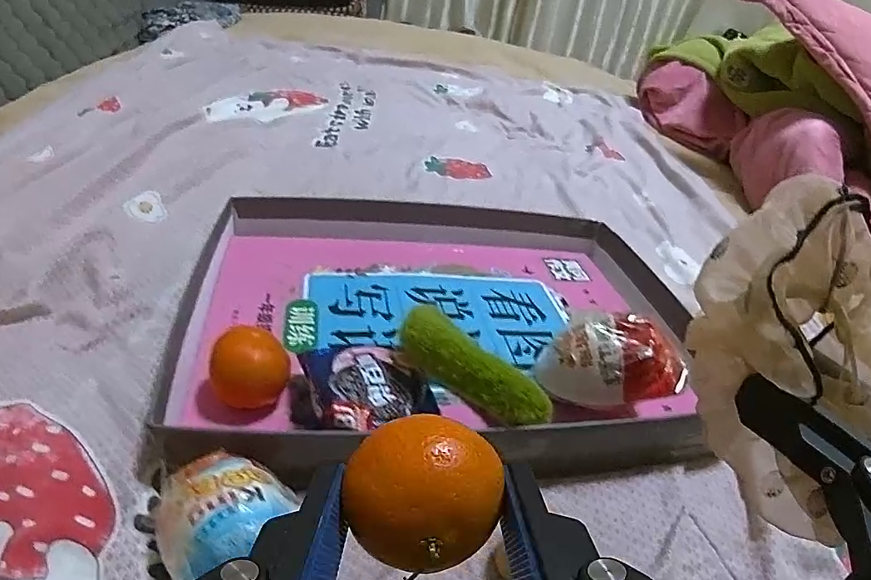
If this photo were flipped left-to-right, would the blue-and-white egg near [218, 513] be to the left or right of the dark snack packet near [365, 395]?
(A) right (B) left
(A)
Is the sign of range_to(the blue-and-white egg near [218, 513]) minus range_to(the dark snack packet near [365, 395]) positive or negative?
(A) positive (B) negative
(B)
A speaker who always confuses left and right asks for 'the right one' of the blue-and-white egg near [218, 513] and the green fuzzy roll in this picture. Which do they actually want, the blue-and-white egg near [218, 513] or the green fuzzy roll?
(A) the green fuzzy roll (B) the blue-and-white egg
(B)
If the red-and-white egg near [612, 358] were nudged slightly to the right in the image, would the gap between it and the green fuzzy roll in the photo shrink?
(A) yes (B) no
(B)
